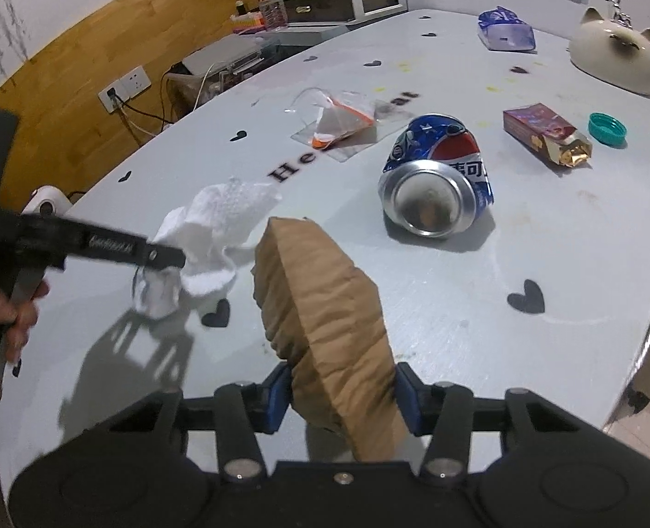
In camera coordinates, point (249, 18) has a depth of 88 centimetres.
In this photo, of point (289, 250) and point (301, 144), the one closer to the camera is point (289, 250).
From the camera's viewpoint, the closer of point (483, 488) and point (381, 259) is point (483, 488).
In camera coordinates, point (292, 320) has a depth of 11 centimetres.
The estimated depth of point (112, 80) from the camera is 82 centimetres.
